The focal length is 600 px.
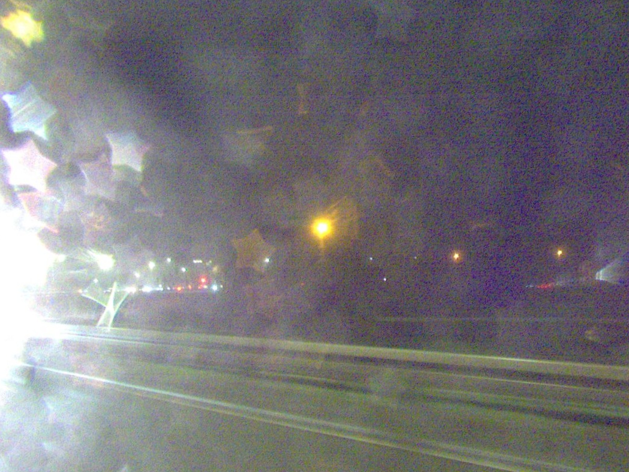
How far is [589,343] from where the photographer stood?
27.9 ft

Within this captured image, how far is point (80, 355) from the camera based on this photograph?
11.5m

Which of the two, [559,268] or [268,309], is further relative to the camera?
[268,309]

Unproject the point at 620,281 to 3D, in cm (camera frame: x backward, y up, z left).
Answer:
(-891, -66, -453)

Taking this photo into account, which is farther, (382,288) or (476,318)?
(382,288)

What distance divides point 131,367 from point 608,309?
7.30m

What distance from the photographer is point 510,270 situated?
32.8 feet

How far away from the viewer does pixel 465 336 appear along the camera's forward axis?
958 cm

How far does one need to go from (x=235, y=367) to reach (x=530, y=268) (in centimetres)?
542

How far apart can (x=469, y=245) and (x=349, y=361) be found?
18.0 ft

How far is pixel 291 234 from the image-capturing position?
38.2 ft

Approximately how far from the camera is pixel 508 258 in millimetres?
11099

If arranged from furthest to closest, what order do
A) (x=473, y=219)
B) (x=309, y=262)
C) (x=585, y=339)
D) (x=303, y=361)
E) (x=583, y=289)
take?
(x=309, y=262), (x=473, y=219), (x=583, y=289), (x=585, y=339), (x=303, y=361)

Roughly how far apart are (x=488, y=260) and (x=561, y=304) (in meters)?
1.38

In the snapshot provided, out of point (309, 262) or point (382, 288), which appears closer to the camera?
point (382, 288)

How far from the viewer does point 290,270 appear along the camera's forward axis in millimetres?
12631

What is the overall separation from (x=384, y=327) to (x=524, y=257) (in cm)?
289

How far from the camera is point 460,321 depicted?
8.88 metres

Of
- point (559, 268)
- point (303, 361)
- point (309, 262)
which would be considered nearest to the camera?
point (303, 361)

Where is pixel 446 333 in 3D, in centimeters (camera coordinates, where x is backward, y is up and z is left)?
(-961, -154, -212)

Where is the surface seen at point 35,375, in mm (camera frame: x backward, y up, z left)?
(-10611, -2459, 5059)

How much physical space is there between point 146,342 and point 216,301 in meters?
3.59

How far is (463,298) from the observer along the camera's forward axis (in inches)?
375
